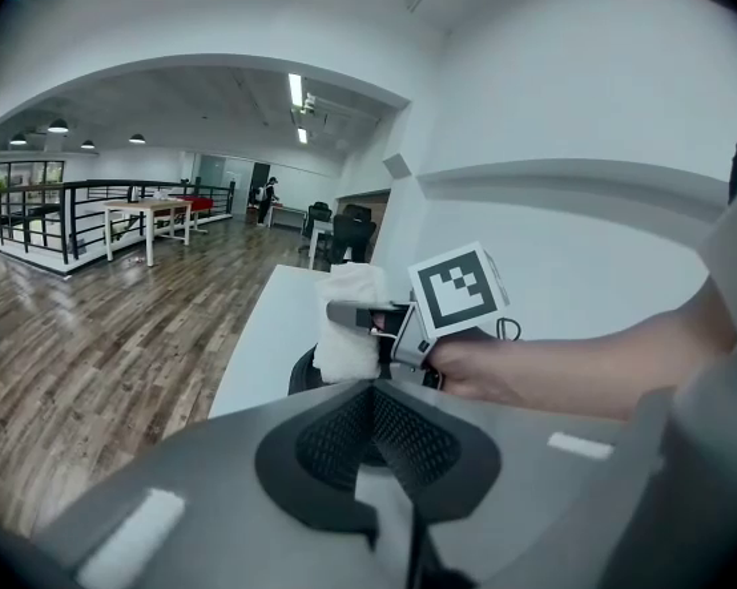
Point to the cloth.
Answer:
[346,333]

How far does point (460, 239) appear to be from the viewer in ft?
3.843

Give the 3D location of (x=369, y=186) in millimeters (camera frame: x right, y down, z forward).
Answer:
(9, -1676, 2873)

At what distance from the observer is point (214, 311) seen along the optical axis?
154.1 cm

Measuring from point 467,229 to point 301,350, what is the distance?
1159 millimetres

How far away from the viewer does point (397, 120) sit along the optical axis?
151.4 cm

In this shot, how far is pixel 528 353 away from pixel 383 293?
170 mm

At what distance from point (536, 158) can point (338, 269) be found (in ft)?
2.976

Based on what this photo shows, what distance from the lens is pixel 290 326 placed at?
47.5 cm

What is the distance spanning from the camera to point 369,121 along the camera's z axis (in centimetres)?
296.6

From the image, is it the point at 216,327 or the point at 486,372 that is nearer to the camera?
the point at 486,372

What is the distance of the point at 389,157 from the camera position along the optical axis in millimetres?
1556

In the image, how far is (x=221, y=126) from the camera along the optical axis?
3423 mm

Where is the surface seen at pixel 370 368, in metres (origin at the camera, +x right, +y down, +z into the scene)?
(0.002, 0.093, 0.242)

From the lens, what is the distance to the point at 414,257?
5.480 ft

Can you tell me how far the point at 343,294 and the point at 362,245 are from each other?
2.252m

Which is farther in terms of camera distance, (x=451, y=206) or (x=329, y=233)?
(x=329, y=233)

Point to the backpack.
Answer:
[303,372]

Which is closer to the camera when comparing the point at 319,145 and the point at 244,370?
the point at 244,370
